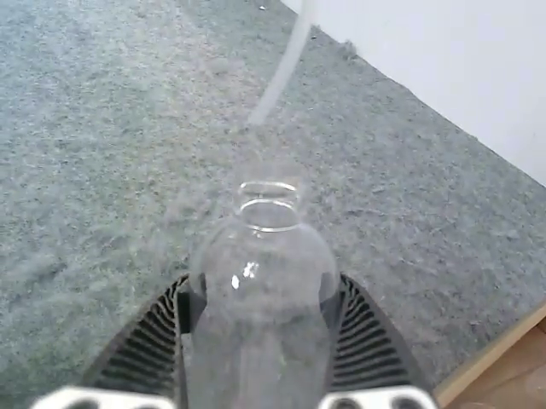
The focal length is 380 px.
The picture puts the spot at (210, 106) at a depth of 35.9 centimeters.
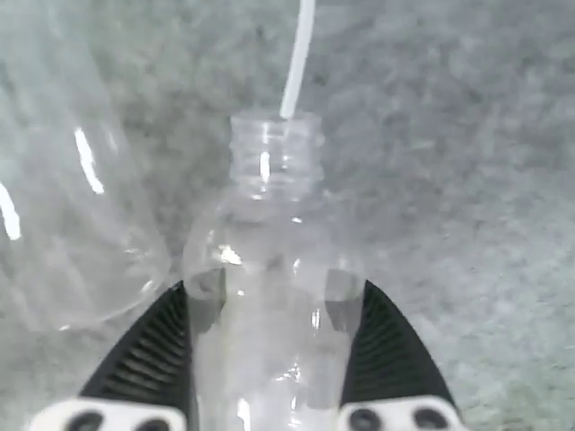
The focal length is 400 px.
The picture puts the spot at (155, 393) at a depth of 8.3 centimeters.
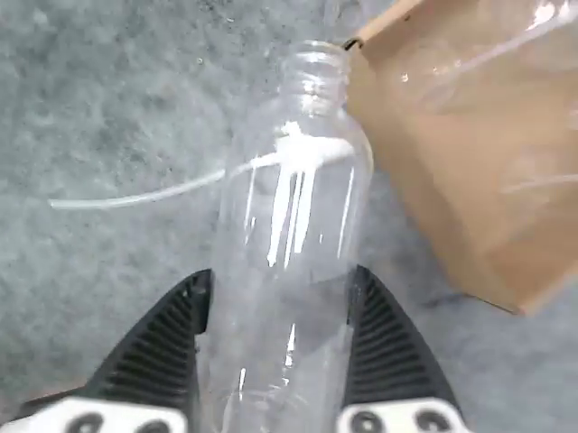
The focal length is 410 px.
The picture puts the spot at (138, 197) at a depth of 20.0 centimeters.
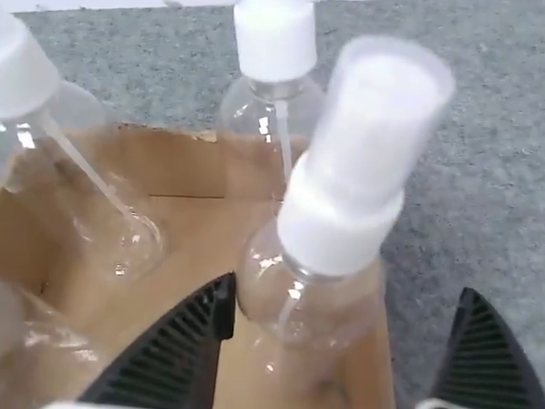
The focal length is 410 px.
The picture puts the spot at (465, 25) at a depth of 32.0 centimeters.
